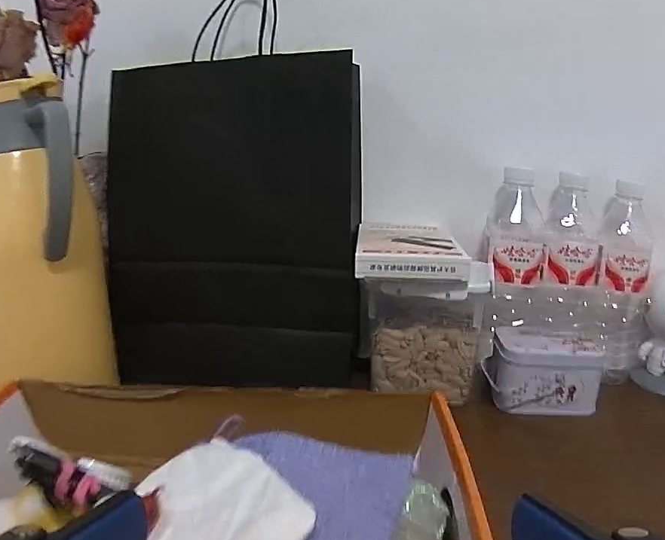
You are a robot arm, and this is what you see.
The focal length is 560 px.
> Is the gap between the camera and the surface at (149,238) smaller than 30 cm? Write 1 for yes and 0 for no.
0
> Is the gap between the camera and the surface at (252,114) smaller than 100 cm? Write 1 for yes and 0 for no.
1
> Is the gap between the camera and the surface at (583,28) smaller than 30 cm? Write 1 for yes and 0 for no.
0
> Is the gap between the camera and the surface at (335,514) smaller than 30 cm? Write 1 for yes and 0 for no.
1
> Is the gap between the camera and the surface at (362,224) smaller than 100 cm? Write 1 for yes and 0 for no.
1
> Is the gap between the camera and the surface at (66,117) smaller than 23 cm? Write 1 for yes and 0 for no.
0
